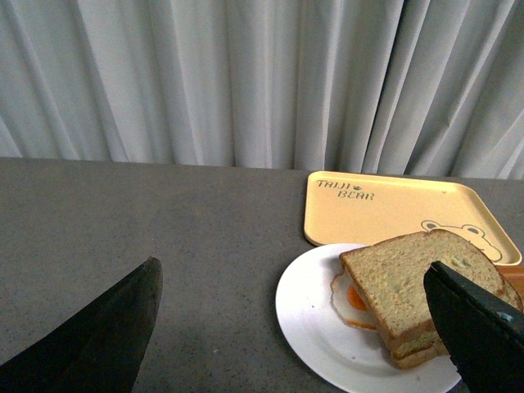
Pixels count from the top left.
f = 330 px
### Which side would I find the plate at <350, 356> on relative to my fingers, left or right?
right

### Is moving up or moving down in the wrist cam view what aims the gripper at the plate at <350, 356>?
down

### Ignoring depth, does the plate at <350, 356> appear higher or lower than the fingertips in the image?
lower

